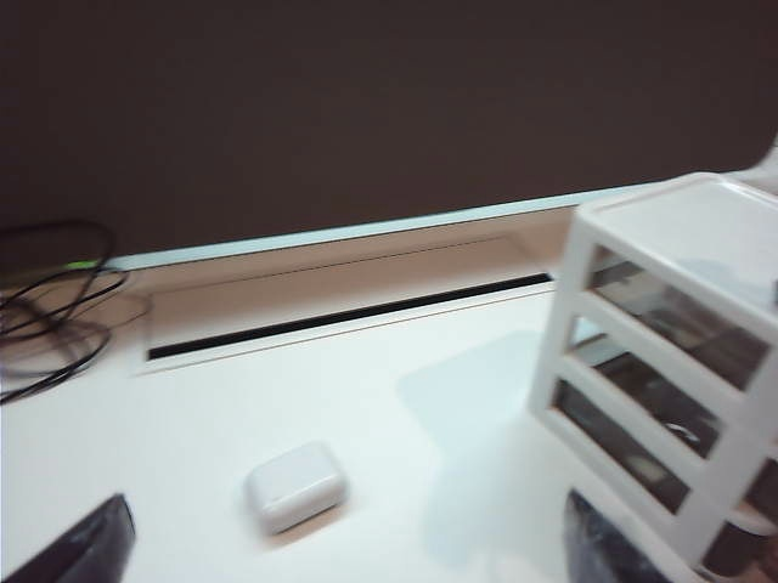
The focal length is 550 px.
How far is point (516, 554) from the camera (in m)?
0.312
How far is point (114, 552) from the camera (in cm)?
8.4
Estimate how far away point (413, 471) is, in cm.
35.4
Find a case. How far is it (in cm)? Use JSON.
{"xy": [297, 485], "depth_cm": 32.1}
